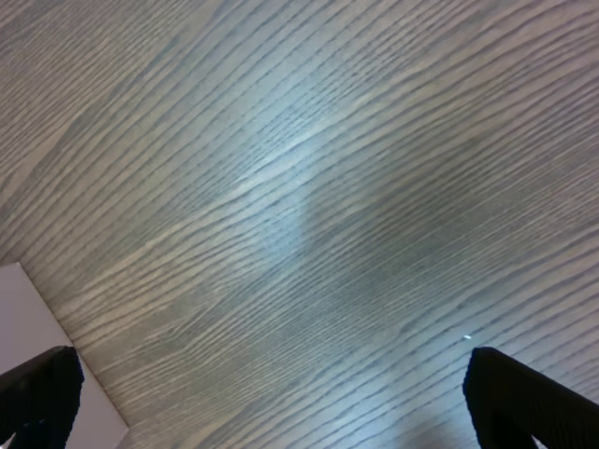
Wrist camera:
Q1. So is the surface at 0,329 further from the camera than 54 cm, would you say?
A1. No.

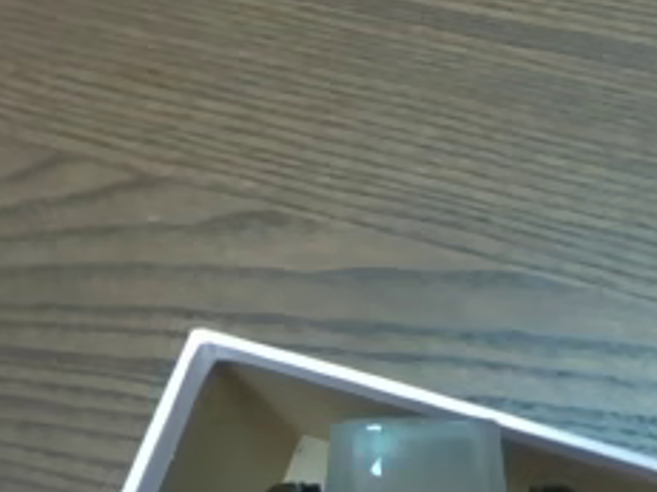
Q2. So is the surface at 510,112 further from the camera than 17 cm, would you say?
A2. Yes.

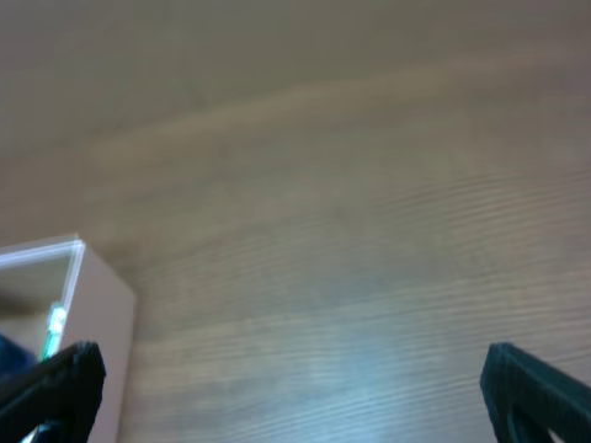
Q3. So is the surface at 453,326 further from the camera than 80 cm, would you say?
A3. No.

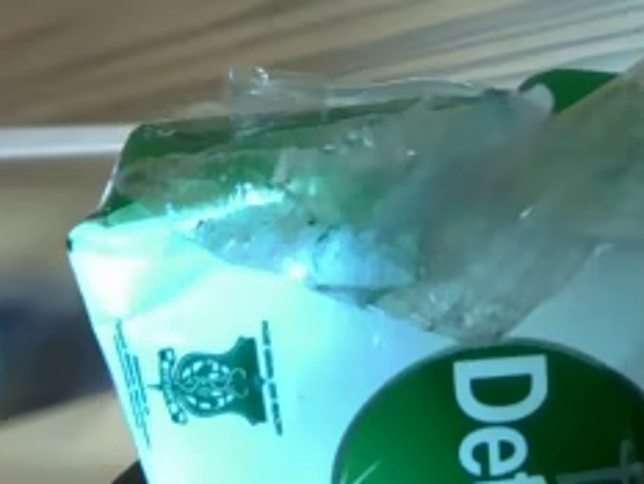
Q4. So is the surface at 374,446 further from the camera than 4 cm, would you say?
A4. Yes.

